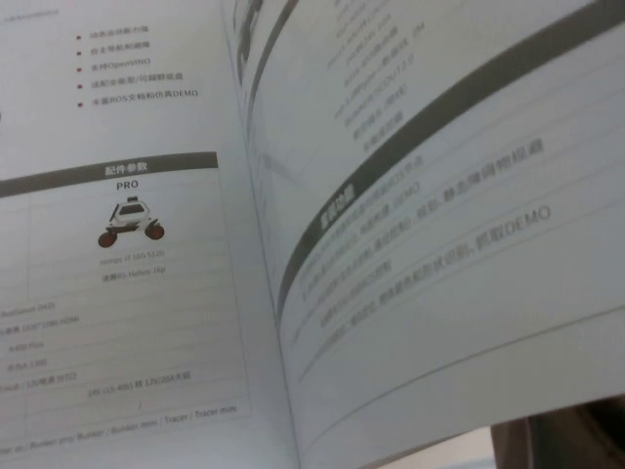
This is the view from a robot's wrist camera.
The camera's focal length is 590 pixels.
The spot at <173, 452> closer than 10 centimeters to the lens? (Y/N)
N.
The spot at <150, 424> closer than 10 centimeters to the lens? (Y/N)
N.
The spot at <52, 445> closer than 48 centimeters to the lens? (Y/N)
Y.
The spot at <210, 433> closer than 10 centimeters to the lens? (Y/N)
N.
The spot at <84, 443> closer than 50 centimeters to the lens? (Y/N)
Y.
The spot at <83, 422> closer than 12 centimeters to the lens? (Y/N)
N.
